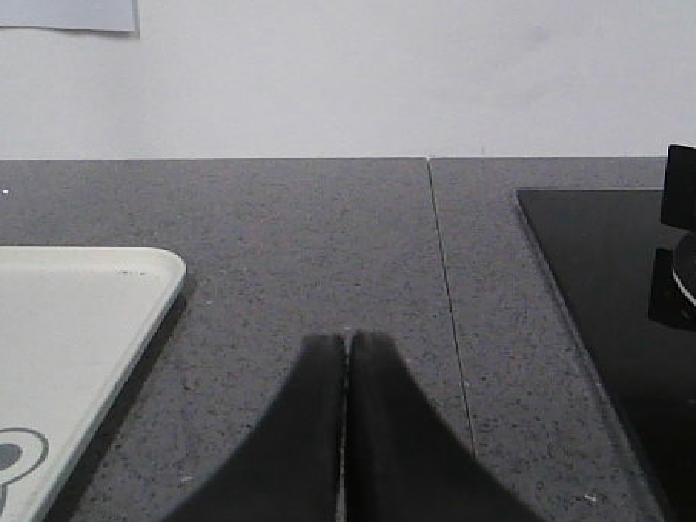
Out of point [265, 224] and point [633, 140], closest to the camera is point [265, 224].
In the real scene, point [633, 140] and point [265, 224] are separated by 32.9 cm, point to point.
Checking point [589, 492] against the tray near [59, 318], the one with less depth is point [589, 492].
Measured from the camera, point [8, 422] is 32.4 cm away.
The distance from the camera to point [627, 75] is 61.6 cm.
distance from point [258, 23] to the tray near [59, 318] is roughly 31.7 cm
